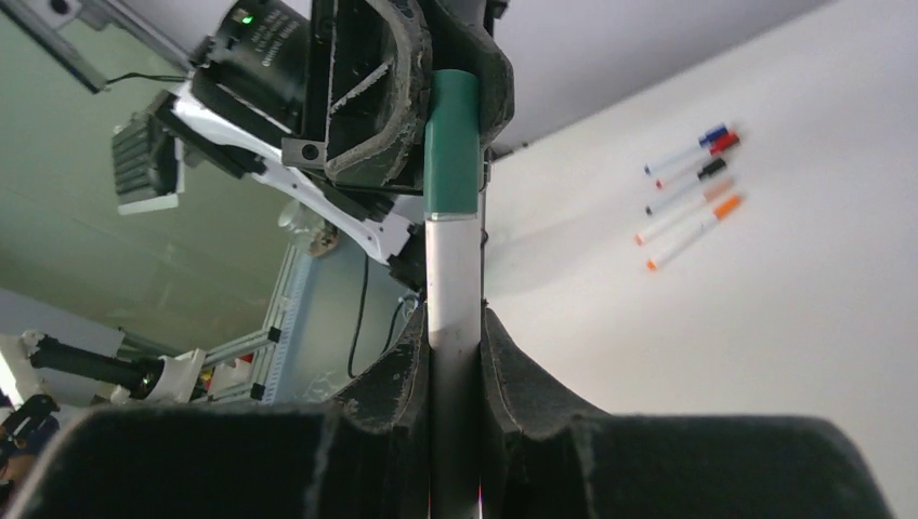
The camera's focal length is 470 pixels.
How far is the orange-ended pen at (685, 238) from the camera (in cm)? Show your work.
Real size ≈ 12.7 cm
Edges: (648, 268), (739, 197)
Size in the image = √((739 - 648)² + (268 - 197)²) = 115 px
Distance from the camera = focal length · real size / size in the image = 470 · 12.7 / 115 = 51.9 cm
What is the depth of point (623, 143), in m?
0.672
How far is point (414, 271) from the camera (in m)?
0.611
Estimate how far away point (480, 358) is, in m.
0.106
